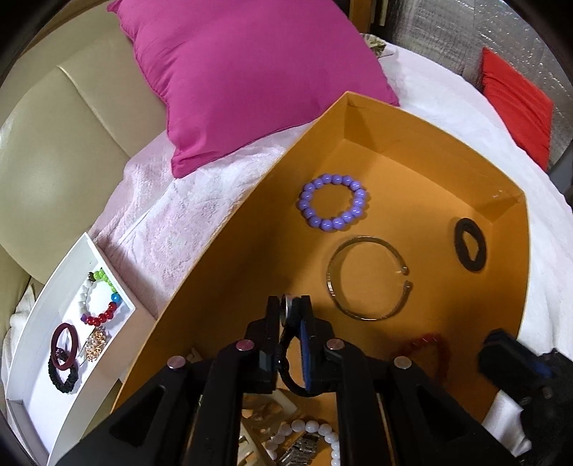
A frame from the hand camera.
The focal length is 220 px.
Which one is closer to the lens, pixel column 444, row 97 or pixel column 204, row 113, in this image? Pixel column 204, row 113
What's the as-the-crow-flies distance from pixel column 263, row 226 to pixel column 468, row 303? 17.9 centimeters
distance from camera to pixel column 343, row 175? 18.7 centimeters
